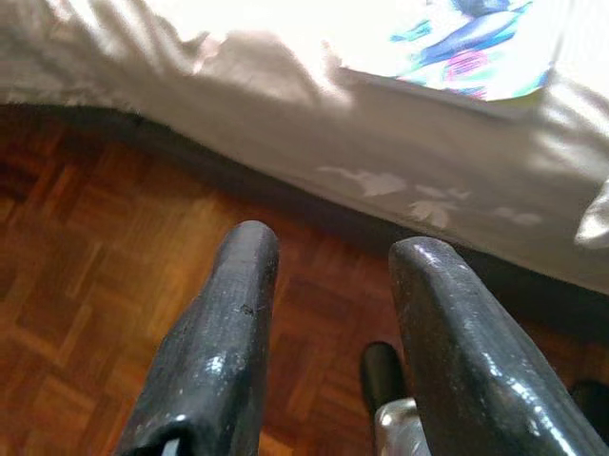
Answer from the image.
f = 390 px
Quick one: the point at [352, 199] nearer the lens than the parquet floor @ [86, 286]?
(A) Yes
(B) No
A
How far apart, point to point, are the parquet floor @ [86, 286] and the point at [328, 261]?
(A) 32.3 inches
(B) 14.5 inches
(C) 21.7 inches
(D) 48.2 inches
C
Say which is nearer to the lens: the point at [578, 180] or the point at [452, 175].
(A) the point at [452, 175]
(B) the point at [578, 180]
B
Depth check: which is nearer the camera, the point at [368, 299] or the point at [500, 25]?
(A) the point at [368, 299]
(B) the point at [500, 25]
B
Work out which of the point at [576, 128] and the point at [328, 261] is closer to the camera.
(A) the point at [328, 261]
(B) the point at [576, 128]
B
